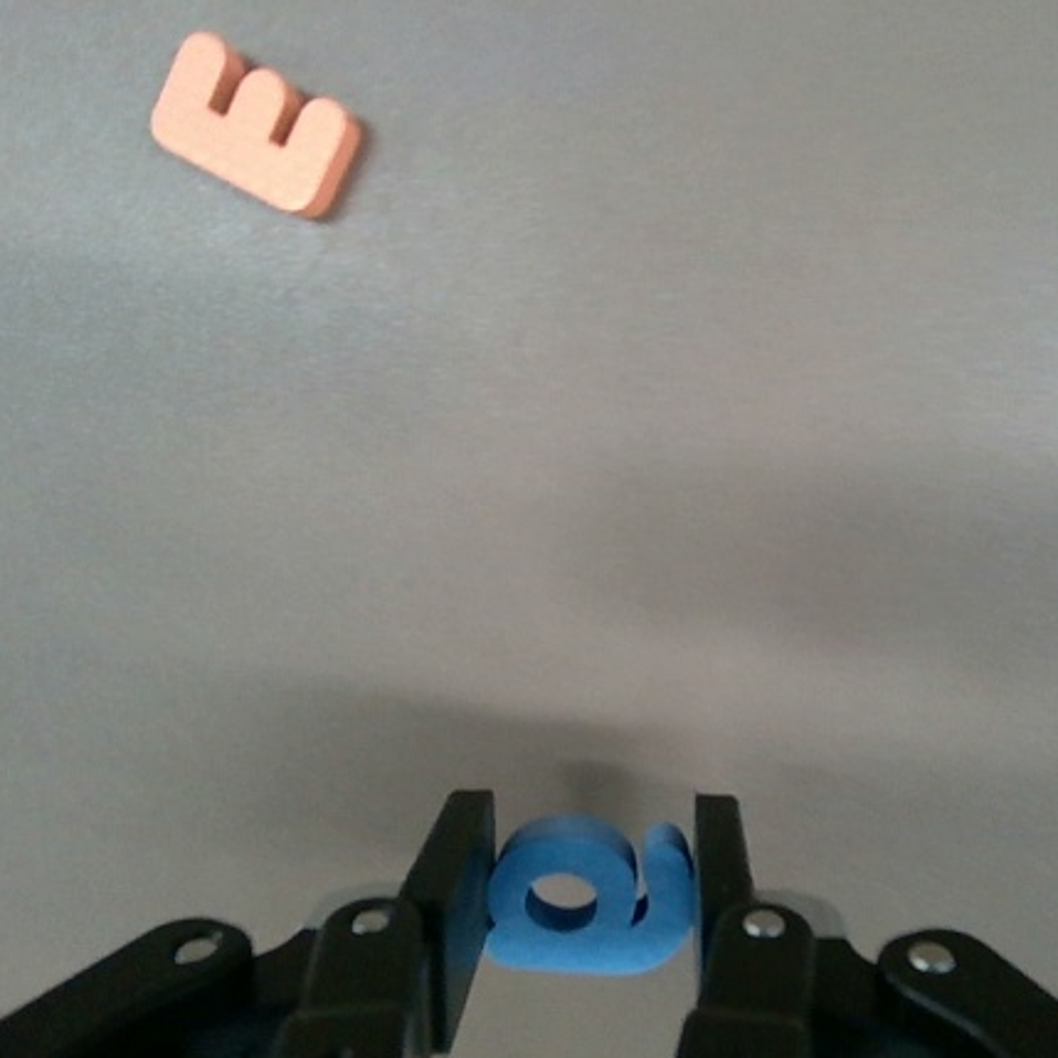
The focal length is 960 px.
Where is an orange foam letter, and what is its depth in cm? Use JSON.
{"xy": [230, 122], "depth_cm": 16.3}
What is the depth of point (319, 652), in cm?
18.3
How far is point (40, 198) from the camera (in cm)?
17.3
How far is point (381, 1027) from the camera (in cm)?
9.0
